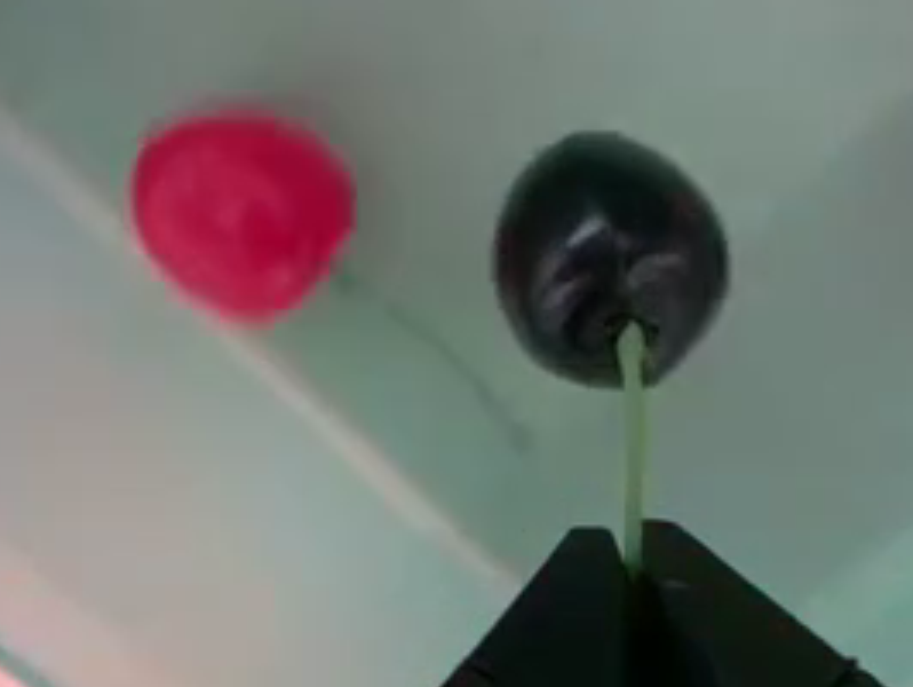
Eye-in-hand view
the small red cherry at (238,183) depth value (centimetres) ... 12.4
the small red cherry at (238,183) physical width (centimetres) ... 2.5
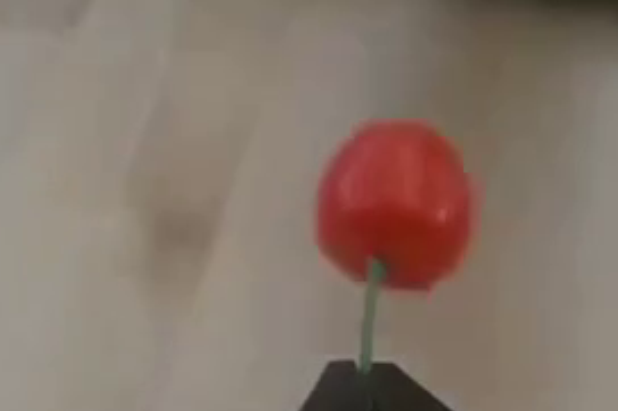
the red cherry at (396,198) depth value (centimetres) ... 10.9
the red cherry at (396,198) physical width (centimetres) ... 2.4
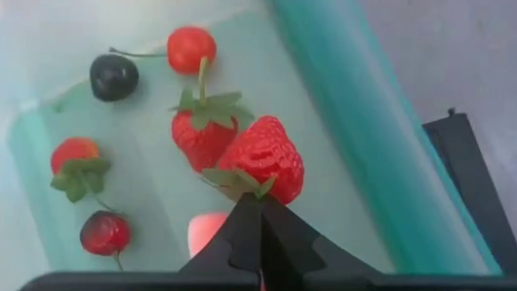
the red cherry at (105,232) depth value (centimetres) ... 15.8
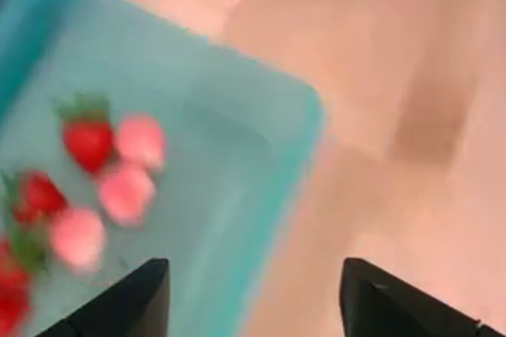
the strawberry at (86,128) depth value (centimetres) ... 29.5
